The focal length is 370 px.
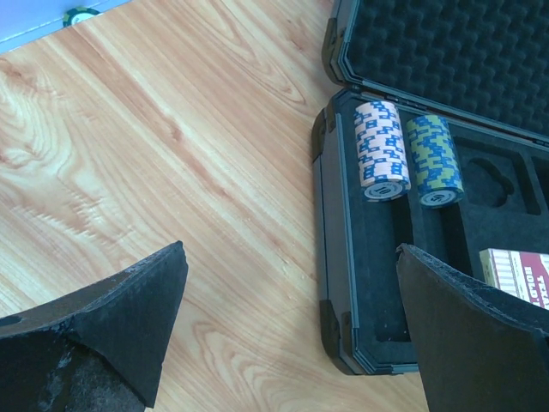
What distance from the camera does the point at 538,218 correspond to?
1.049 feet

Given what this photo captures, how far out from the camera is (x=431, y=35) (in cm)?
32.9

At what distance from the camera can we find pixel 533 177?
342 millimetres

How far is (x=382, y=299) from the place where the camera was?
0.26m

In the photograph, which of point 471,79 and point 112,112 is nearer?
point 112,112

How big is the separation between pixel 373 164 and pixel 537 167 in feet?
0.76

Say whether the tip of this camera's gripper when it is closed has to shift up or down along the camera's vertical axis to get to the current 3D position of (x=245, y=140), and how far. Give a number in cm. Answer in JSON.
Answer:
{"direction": "up", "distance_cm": 7.2}

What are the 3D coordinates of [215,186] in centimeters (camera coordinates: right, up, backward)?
(-4.3, 1.4, -28.0)

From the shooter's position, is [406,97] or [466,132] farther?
[466,132]

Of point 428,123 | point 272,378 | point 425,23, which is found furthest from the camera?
point 425,23

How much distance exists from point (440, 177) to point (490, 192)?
10.4cm

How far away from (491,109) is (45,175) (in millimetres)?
389

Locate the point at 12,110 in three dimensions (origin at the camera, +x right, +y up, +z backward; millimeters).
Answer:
(-170, 62, -249)

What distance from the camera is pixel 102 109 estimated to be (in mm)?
271

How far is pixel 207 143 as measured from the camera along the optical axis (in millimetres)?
291

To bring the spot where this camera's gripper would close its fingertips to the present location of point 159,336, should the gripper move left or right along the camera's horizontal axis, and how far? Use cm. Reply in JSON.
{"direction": "left", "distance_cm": 4.4}

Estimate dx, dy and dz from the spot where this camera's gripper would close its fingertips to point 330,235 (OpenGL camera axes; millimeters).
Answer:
(33, -2, -114)

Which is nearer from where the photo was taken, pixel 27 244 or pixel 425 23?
pixel 27 244

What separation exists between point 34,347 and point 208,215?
0.681 ft

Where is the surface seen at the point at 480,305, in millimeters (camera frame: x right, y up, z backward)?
(49, -23, -84)

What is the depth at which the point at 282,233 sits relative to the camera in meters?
0.28

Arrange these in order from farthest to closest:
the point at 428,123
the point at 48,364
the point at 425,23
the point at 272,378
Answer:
the point at 425,23
the point at 428,123
the point at 272,378
the point at 48,364

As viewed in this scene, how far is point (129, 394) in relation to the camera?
99mm

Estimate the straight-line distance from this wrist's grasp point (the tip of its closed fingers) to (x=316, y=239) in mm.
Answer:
147

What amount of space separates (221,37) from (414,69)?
17.6 centimetres

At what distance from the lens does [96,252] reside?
0.23m

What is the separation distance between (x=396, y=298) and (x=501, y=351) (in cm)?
19.9
